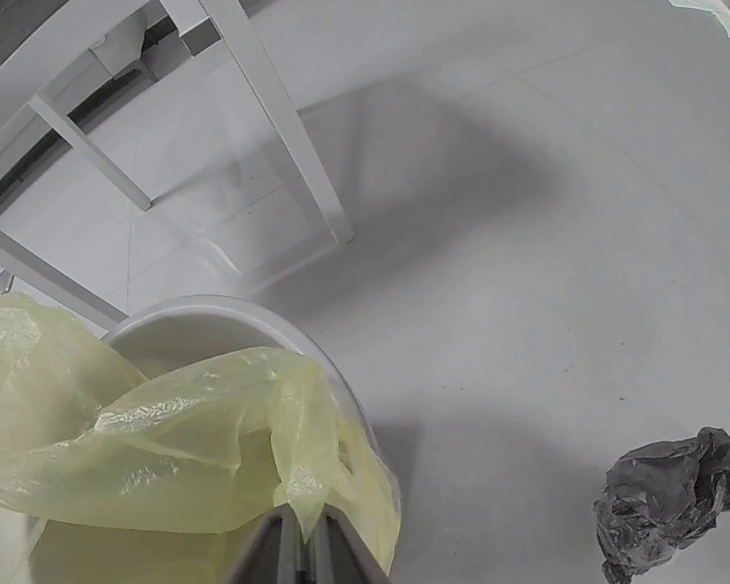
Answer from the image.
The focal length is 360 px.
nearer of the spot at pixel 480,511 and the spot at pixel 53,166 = The spot at pixel 480,511.
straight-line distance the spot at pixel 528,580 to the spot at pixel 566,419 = 149 millimeters.
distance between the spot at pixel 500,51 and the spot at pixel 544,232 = 444 millimeters.
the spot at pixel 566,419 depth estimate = 317 millimeters.
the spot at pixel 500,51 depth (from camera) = 629 millimeters.
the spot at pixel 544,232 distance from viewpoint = 420 millimeters.
